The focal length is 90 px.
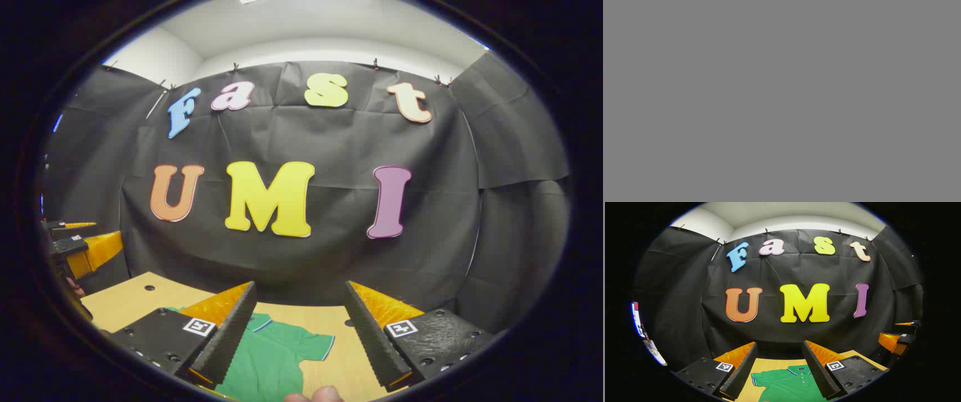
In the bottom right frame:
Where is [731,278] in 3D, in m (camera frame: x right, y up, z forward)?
(-0.395, 0.213, 0.577)

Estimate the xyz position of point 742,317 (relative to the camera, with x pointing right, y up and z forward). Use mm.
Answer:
(-283, -114, 563)

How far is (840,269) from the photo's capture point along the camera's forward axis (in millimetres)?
581

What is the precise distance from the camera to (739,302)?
569 mm

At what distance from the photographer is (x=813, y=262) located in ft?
1.900

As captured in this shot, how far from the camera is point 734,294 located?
0.571 meters

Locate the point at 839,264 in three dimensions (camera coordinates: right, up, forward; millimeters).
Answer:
(487, 377, 583)

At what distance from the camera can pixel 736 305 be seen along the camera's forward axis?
0.567m

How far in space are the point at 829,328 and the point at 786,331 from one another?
1.021 feet

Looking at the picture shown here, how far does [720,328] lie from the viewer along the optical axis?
546 mm

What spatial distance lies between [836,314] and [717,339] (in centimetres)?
98.6

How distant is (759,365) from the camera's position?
0.422 metres

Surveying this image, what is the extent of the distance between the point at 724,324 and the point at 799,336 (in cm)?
55.6

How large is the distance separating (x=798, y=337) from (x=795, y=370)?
10.14 inches

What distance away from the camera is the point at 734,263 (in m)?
0.567

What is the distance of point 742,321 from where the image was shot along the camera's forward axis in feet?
1.840

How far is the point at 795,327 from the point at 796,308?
15.0cm

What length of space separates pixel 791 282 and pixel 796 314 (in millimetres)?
239
